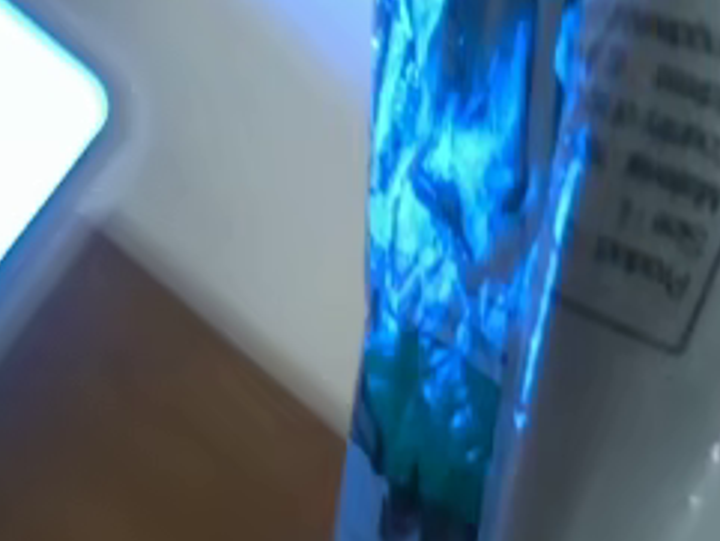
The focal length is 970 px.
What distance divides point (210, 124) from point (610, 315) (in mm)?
269

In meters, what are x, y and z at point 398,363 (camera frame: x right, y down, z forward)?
(0.005, 0.012, 0.127)

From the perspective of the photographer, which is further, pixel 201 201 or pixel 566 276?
pixel 201 201

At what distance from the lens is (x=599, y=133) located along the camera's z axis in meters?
0.065

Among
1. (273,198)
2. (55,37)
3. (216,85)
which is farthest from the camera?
(273,198)

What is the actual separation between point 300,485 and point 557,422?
33.0 cm

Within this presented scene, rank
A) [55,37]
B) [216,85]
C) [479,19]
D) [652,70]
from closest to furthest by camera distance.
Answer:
[652,70], [479,19], [55,37], [216,85]

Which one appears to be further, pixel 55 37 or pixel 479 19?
pixel 55 37

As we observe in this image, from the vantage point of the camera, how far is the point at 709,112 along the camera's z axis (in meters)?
0.060

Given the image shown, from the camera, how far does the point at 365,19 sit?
0.276 metres

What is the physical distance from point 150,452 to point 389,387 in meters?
0.235

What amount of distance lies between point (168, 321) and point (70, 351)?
40 mm

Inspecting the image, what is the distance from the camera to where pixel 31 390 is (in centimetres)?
32.4

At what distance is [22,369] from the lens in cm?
32.5

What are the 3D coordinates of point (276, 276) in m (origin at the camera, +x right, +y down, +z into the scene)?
(-0.028, 0.003, 0.367)

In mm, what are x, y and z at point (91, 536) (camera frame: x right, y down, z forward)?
(-83, 85, 323)

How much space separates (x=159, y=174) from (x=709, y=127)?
300 millimetres

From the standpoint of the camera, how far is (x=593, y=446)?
6.7 centimetres

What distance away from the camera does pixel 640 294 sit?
0.210ft

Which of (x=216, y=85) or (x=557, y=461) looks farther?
(x=216, y=85)

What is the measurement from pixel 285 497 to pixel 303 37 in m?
0.180

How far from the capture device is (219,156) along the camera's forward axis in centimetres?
33.2

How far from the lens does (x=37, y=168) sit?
9.93 inches
